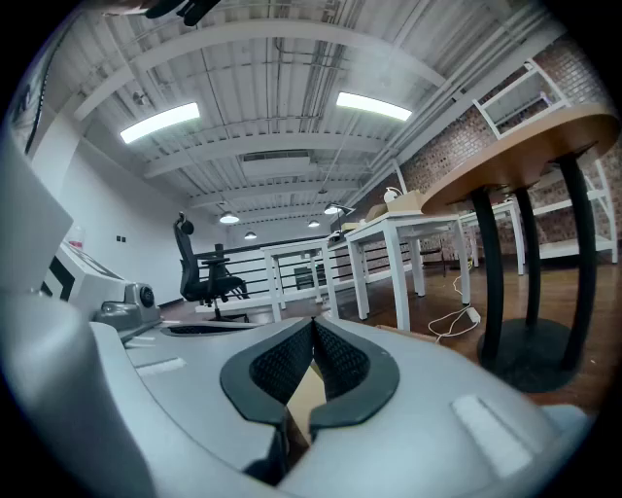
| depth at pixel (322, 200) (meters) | 6.09 |
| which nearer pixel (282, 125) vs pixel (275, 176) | pixel (282, 125) |
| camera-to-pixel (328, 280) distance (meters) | 1.27 |
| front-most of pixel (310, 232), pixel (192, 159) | pixel (192, 159) |
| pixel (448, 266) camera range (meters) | 2.11 |
